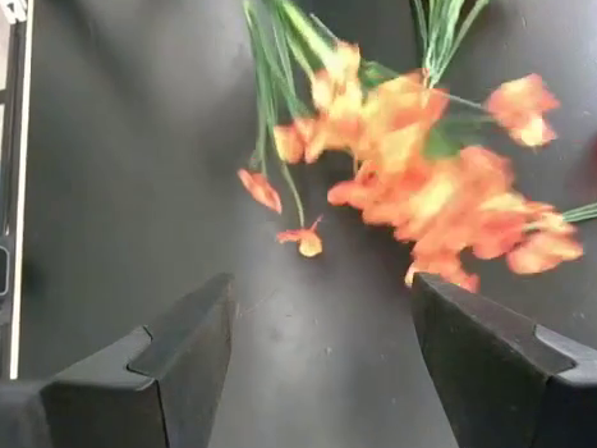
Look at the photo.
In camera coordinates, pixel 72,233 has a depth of 14.3in.
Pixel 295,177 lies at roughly 14.0in from the camera.
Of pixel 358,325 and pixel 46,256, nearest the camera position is pixel 358,325.
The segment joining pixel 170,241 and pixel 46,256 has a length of 4.5in.
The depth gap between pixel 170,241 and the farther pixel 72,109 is 2.5in.
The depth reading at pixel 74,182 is 15.1in.
